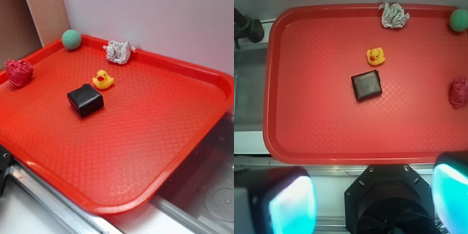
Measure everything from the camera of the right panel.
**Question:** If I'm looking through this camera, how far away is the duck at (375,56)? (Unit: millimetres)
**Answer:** About 280 millimetres

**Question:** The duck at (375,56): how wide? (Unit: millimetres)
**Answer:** About 32 millimetres

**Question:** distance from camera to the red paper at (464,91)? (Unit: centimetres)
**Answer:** About 26 centimetres

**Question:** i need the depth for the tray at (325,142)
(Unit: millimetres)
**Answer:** About 289 millimetres

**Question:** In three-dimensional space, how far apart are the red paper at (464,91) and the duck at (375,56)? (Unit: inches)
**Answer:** About 6 inches

